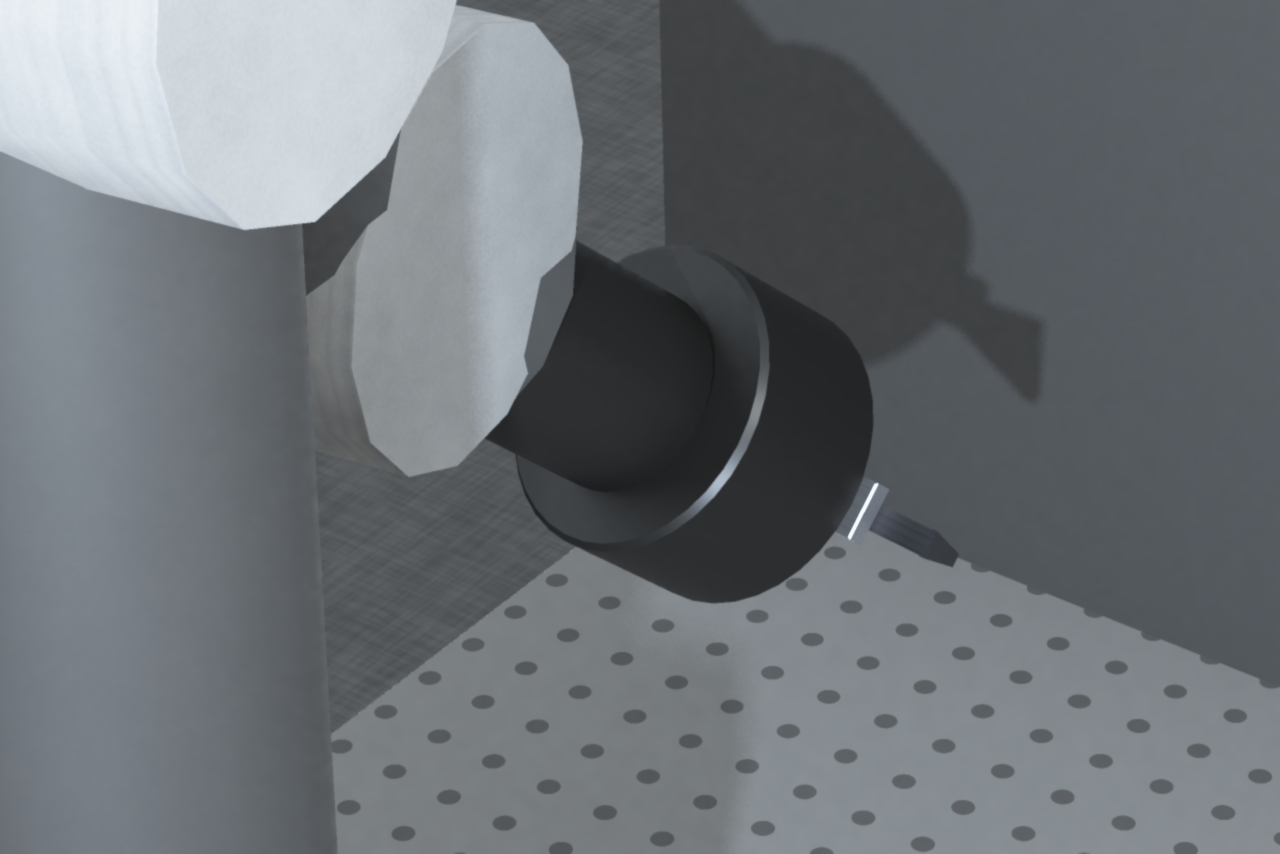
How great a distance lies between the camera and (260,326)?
2.614ft

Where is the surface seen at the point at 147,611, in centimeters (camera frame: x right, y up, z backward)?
(-9.1, -3.4, -80.9)

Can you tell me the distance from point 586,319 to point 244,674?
279 mm

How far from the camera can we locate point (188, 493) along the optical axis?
2.623ft

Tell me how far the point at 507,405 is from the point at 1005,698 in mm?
350

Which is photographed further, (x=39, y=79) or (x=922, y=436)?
(x=922, y=436)

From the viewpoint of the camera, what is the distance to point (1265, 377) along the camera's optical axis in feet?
4.30

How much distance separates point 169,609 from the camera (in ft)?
2.66

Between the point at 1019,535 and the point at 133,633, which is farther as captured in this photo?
the point at 1019,535

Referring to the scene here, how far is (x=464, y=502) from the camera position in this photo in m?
2.72

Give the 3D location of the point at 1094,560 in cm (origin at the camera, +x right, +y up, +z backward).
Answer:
(14.4, -4.2, -138.8)

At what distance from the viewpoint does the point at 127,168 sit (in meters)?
0.73

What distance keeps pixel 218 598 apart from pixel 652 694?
0.56 meters

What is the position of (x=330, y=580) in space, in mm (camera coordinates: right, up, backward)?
(-187, -93, -2655)

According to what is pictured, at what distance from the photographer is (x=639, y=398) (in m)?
1.11

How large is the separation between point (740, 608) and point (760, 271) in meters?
0.11

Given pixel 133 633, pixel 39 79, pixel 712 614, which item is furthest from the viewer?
pixel 712 614

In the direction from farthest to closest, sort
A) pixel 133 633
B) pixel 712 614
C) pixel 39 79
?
pixel 712 614
pixel 133 633
pixel 39 79

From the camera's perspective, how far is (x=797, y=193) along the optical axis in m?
1.40

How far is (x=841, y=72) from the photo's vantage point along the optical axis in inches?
53.49

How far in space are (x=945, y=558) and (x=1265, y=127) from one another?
180mm
